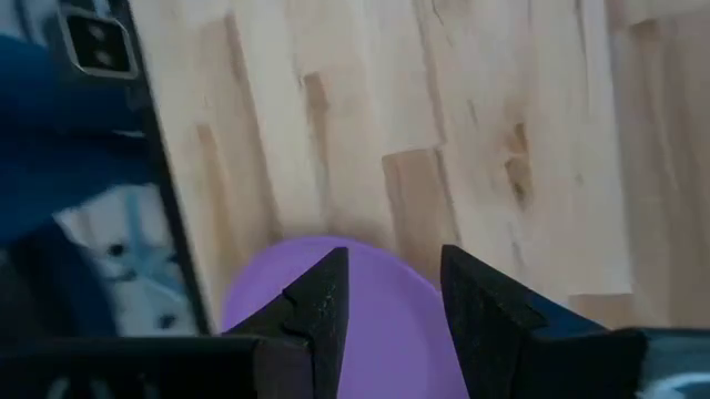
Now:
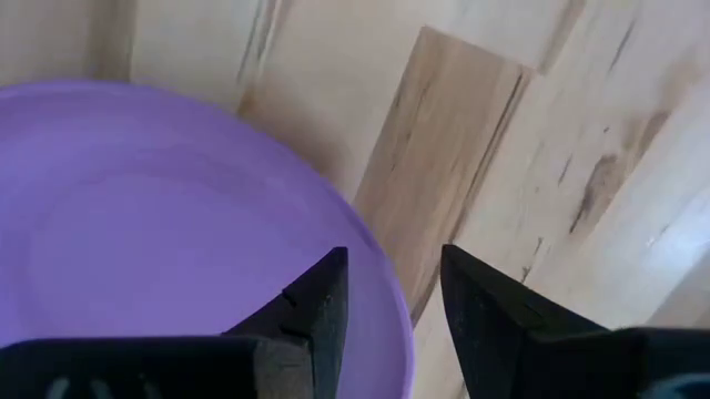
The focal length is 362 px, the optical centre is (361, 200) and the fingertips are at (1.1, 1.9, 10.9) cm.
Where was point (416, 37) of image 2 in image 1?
[381, 162]
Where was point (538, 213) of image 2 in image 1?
[495, 209]
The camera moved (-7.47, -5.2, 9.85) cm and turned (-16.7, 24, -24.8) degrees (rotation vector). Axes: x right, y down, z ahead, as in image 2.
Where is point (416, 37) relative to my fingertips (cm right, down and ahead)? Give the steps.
Same point in image 1: (381, 162)
Lens distortion: small
With the camera's turn undone = (381, 162) rotated by (16.7, -24, 24.8) degrees = (265, 23)
Parallax in x = 265 - 416 = -151 px
Pixels from centre = 265 - 361 = -96 px
Depth = (focal length * move right - pixels from centre * move ahead) / parallax = (362 * (-7.47) - (-96) * 9.85) / (-151) = (-2704.14 - (-945.6)) / (-151) = -1758.54 / (-151) = 11.6 cm
Right of the camera = (x - centre x) * depth / focal length = (416 - 361) * 11.6 / 362 = 1.8 cm
Down from the camera = (y - centre y) * depth / focal length = (37 - 200) * 11.6 / 362 = -5.2 cm
From the fingertips = (right, down, depth) - fingertips = (1.8, -5.2, 11.6) - (1.1, 1.9, 10.9) = (0.7, -7.1, 0.7) cm
Between the fingers? no
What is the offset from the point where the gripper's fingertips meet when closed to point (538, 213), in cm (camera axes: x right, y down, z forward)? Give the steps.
Same point in image 1: (495, 209)
Lens distortion: small
With the camera's turn undone = (495, 209) rotated by (16.7, -24, 24.8) degrees = (349, 128)
Parallax in x = 349 - 538 = -189 px
Pixels from centre = 349 - 361 = -12 px
Depth = (focal length * move right - pixels from centre * move ahead) / parallax = (362 * (-7.47) - (-12) * 9.85) / (-189) = (-2704.14 - (-118.2)) / (-189) = -2585.94 / (-189) = 13.7 cm
Right of the camera = (x - centre x) * depth / focal length = (538 - 361) * 13.7 / 362 = 6.7 cm
Down from the camera = (y - centre y) * depth / focal length = (213 - 200) * 13.7 / 362 = 0.5 cm
From the fingertips = (right, down, depth) - fingertips = (6.7, 0.5, 13.7) - (1.1, 1.9, 10.9) = (5.6, -1.4, 2.8) cm
Between the fingers? no
